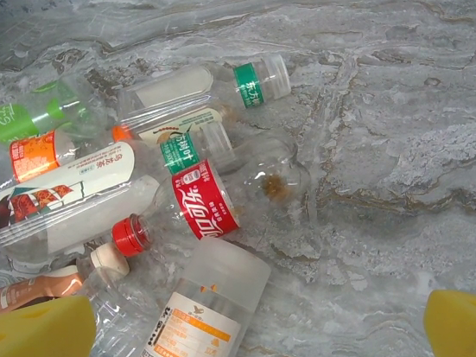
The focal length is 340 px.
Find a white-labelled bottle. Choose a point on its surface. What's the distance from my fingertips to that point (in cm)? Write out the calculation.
Where the fingertips would meet: at (259, 309), depth ≈ 9.3 cm
White-labelled bottle: at (53, 212), depth ≈ 26.3 cm
Forward = object depth − fingertip depth = 26.3 − 9.3 = 17.0 cm
Right of the fingertips ≈ -16.0 cm
Down from the fingertips ≈ -1.2 cm
Distance = √(forward² + right² + down²) = √(17.0² + (-16.0)² + (-1.2)²) = 23.4 cm
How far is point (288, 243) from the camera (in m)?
0.28
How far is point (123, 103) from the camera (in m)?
0.33
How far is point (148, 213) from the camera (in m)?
0.27
